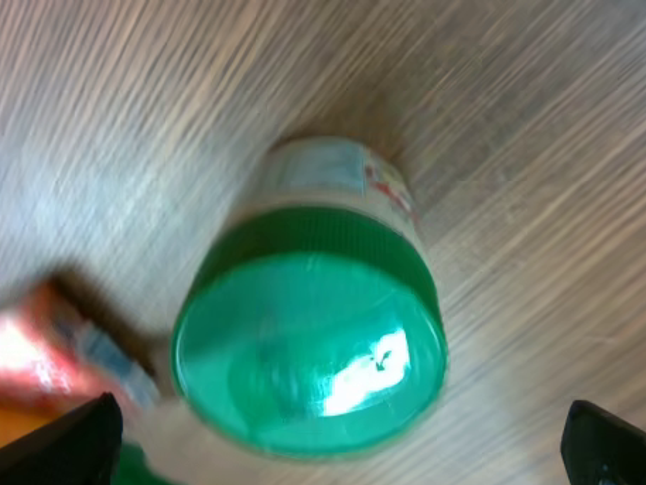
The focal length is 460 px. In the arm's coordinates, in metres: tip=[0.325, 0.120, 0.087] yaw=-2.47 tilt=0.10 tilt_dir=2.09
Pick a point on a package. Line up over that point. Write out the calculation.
Package: pixel (40, 359)
Going straight down, the gripper lands at: (341, 385)
Error right in the image ≈ -0.126 m
Error up in the image ≈ -0.056 m (as if seen from straight overhead; perspective puts the point's pixel above the landing spot)
Image right, in the arm's axes = (cos(yaw), sin(yaw)) = (cos(-2.47), sin(-2.47)) = (-0.783, -0.622)
Image up, in the arm's axes = (-sin(yaw), cos(yaw)) = (0.622, -0.783)
Move = error right · image right + error up · image up = -0.126 · (-0.783, -0.622) + (-0.056) · (0.622, -0.783) = (0.064, 0.122) m
Goal = tip + move = (0.325, 0.120) + (0.064, 0.122) = (0.389, 0.242) m
Length of the move = √(0.064² + 0.122²) = 0.138 m
Lined up before moving (within 0.02 m)? 0.138 ≥ 0.02, so no
